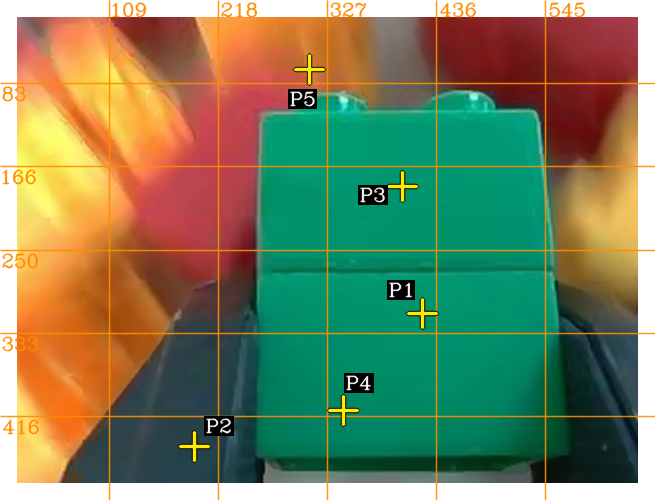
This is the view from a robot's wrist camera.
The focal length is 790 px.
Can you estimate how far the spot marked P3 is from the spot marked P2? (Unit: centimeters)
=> I get 4cm.
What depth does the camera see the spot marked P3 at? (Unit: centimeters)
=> 8cm.
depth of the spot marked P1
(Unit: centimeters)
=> Depth: 8cm.
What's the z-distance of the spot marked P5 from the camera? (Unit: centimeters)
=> Estimated at 13cm.
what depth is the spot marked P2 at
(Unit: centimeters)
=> Estimated at 6cm.
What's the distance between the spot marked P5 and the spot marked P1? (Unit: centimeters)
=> approx 6cm
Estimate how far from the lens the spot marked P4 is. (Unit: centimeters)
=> It's roughly 8cm from the lens.
